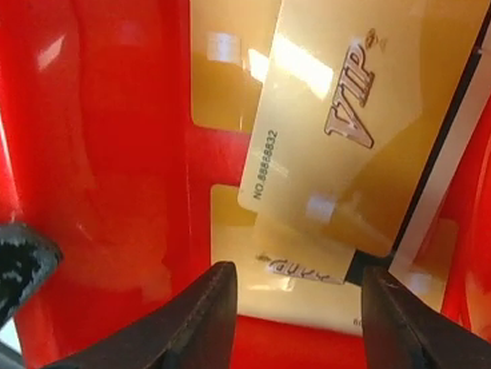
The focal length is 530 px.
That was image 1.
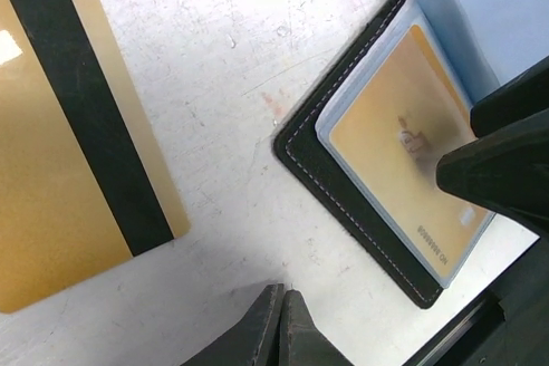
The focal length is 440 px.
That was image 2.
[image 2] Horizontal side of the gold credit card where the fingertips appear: right
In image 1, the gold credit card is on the right.
